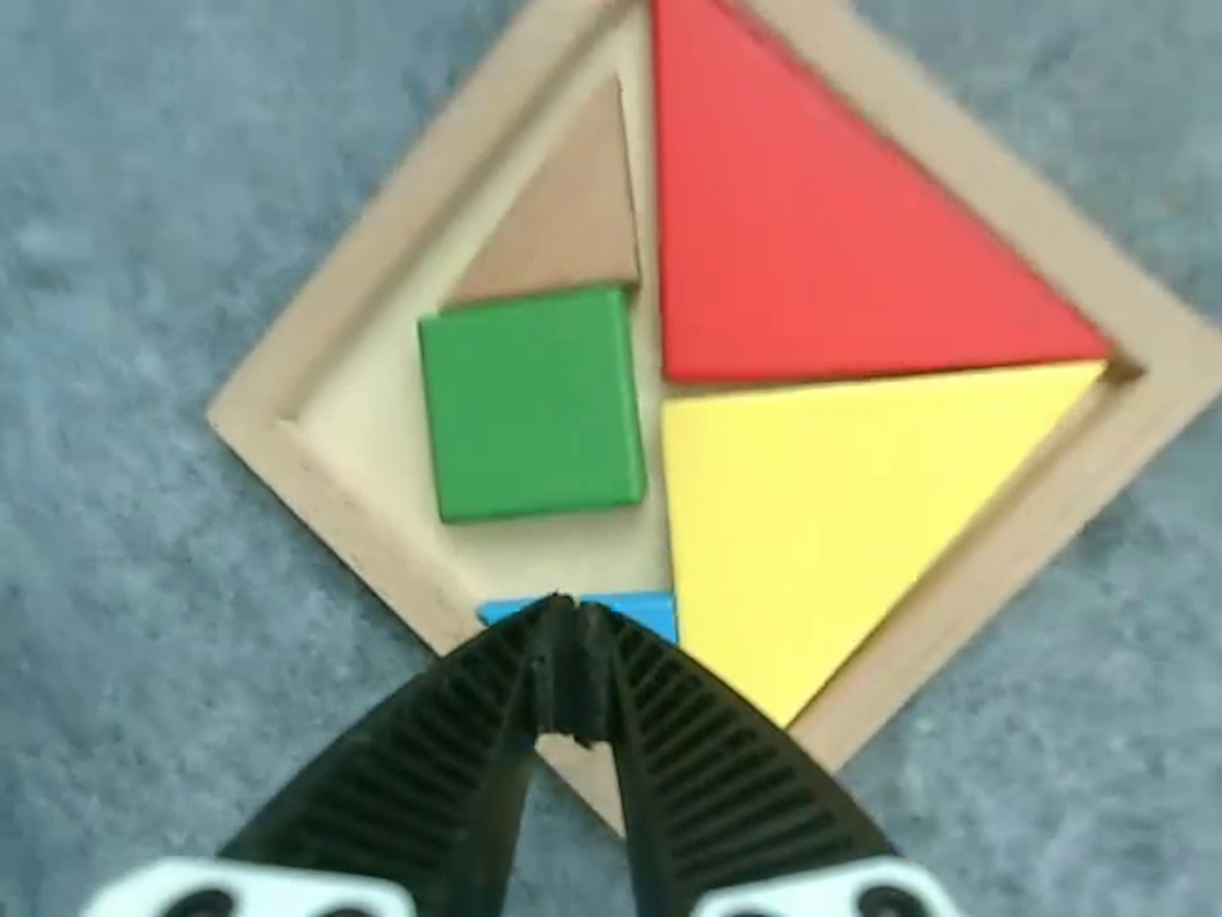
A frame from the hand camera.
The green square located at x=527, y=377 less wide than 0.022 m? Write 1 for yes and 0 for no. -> 0
